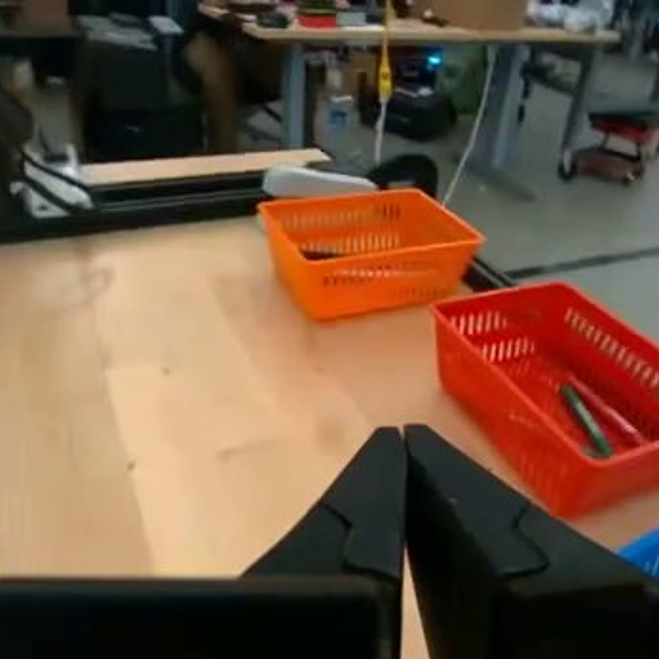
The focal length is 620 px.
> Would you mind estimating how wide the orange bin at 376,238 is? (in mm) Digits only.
158
